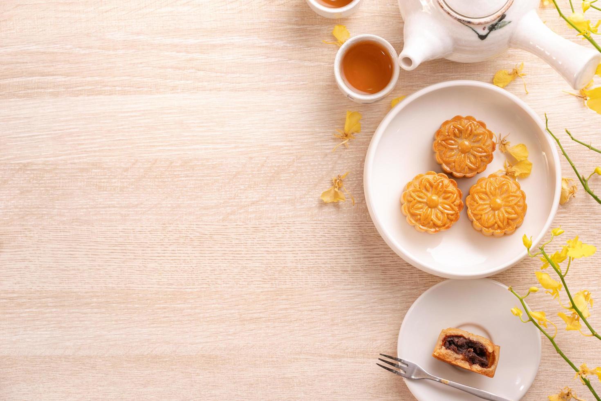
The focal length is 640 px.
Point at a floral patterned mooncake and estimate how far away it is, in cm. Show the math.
Pixel: (431, 202)
Edge pixels: (406, 216), (458, 188)
Apparent size = √((458 - 406)² + (216 - 188)²) = 59 px
Physical size ≈ 5.4 cm
Depth = focal length · physical size / apparent size = 640 · 5.4 / 59 = 58.6 cm
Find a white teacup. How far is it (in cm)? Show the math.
Pixel: (351, 90)
Edge pixels: (362, 102), (368, 34)
Apparent size = √((368 - 362)² + (102 - 34)²) = 68 px
Physical size ≈ 6.2 cm
Depth = focal length · physical size / apparent size = 640 · 6.2 / 68 = 58.4 cm
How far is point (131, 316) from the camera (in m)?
0.616
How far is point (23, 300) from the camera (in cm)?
62.1
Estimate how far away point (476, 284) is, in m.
0.591
